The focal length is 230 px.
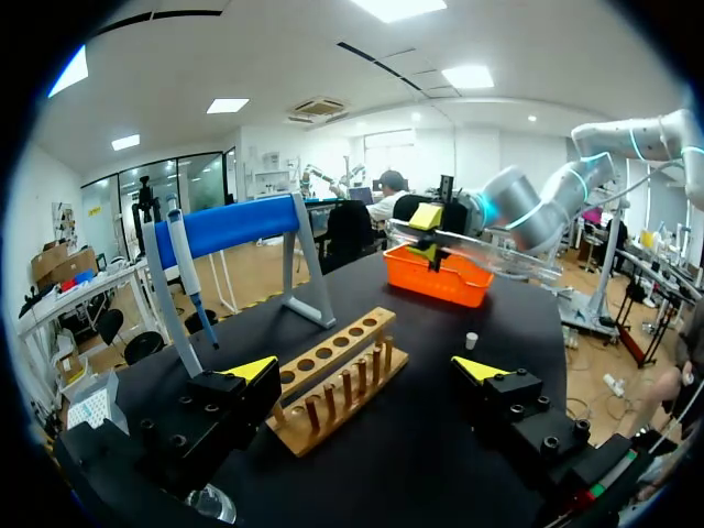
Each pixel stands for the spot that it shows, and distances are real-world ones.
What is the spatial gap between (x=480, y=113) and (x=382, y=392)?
477.4 centimetres

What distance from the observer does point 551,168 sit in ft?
10.635

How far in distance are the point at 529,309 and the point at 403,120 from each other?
5.141 meters

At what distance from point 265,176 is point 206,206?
188.2 cm

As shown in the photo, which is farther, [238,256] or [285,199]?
[238,256]

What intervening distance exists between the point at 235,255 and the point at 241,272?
0.964 metres

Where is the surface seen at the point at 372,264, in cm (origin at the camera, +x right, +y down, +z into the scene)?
(3.1, -3.8, 82.1)

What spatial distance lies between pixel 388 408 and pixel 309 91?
12.929 ft

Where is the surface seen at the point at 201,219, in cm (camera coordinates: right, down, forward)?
(-24.4, -8.5, 28.4)

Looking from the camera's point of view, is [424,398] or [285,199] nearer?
[424,398]

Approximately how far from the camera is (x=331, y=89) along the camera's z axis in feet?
8.827

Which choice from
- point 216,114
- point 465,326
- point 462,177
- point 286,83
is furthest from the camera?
point 462,177

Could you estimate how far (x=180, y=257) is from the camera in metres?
0.240

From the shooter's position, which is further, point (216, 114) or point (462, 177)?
point (462, 177)

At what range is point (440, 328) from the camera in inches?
18.14

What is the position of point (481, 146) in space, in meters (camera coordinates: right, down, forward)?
(2.547, -2.790, 4.040)

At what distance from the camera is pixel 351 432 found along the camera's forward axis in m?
0.251

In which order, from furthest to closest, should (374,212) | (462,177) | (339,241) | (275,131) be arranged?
(462,177) → (275,131) → (374,212) → (339,241)

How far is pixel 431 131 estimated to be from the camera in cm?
459.5

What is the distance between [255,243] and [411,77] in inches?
158.20

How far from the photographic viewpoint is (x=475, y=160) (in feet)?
13.912

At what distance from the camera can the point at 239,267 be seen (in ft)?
10.094

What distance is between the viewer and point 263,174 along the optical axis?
13.511 ft
